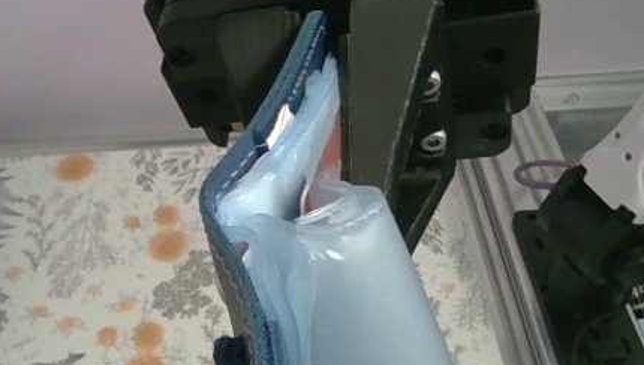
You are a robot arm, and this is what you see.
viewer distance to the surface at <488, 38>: 6.9 inches
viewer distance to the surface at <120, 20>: 28.4 inches
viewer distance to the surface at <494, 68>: 7.1 inches
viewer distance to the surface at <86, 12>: 28.0 inches
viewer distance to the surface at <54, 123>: 32.2 inches
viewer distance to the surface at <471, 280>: 25.2 inches
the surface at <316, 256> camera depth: 3.8 inches
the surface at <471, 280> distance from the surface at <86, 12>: 19.8 inches
